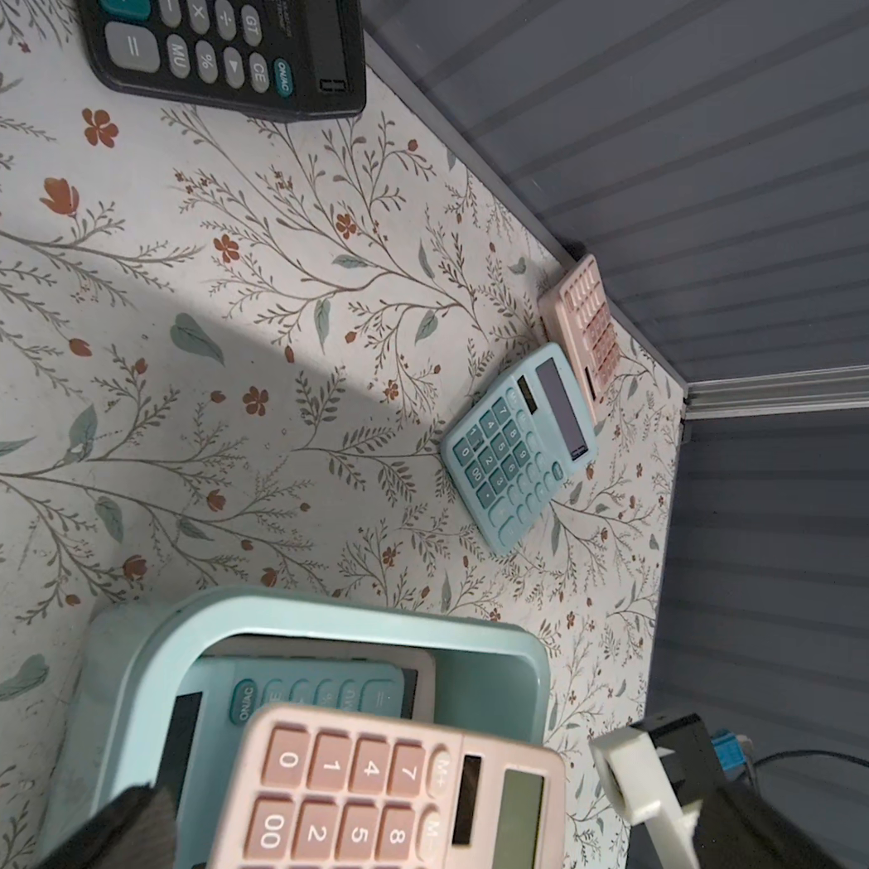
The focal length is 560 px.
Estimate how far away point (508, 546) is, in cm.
48.6
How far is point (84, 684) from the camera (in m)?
0.260
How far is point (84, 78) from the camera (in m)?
0.268
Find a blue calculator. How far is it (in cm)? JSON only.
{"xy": [519, 443], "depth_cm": 47.8}
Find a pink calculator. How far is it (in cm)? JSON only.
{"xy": [574, 308], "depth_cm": 52.3}
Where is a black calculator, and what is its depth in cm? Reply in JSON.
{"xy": [254, 56], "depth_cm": 30.1}
